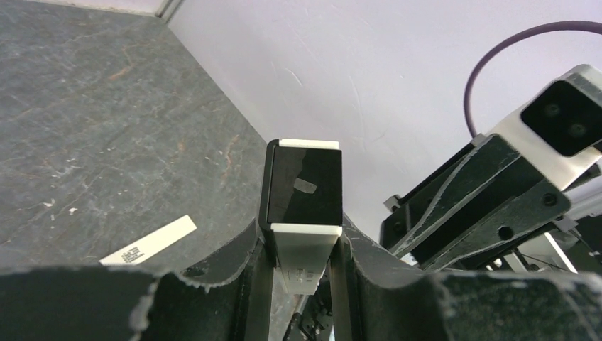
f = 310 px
Operator: Distance from camera to the surface at (81, 158): does it exceed 90 cm?
Robot: No
Operator: Distance from camera to the surface at (564, 42): does it exceed 130 cm?
Robot: No
Operator: Distance from camera to the surface at (413, 43): does it exceed 200 cm?
Robot: No
Operator: Distance from camera to the surface at (50, 163): does it exceed 100 cm?
Robot: No
Operator: Distance from camera to the surface at (433, 89): does it exceed 93 cm?
Robot: No
Operator: Distance from camera to the surface at (237, 131): does it exceed 33 cm?
Robot: Yes
Operator: How far away from the viewer does the surface at (463, 131) sit, in centimetres? No need to be exact.
Robot: 72 cm
